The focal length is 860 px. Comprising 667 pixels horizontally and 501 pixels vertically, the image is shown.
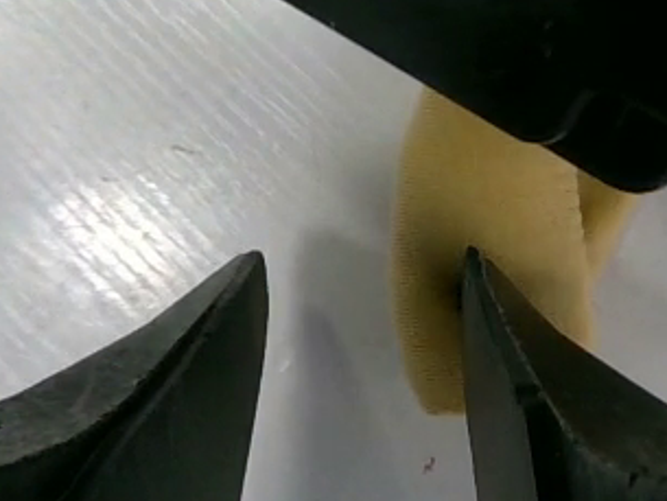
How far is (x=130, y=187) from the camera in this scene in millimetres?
175

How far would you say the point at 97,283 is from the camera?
177 millimetres

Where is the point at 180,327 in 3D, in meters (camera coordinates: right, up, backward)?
(-0.019, -0.009, -0.112)

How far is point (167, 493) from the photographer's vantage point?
0.303ft

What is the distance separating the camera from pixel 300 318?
6.90 inches

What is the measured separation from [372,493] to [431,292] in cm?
4.6

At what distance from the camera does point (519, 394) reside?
0.09m

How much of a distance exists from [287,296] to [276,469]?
0.04 m

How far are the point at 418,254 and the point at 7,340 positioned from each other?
8.6 cm

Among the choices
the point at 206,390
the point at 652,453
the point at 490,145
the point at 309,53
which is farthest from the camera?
the point at 309,53

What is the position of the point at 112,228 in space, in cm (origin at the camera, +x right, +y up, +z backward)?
(-4.4, 0.5, -17.6)

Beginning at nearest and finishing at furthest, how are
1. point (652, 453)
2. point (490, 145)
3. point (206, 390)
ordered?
point (652, 453)
point (206, 390)
point (490, 145)

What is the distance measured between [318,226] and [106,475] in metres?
0.10

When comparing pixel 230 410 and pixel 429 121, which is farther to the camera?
pixel 429 121

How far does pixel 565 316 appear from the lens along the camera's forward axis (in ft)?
0.53

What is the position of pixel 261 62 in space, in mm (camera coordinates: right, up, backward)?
(-14, 38, -171)

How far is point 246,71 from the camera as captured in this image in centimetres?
17.2

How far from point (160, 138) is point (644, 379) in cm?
10.9

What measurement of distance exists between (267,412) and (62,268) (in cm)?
5.0

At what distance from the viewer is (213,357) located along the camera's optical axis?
0.370 feet

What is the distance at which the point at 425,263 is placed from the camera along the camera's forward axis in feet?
0.51

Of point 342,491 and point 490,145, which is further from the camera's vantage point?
point 342,491

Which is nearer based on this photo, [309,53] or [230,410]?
[230,410]
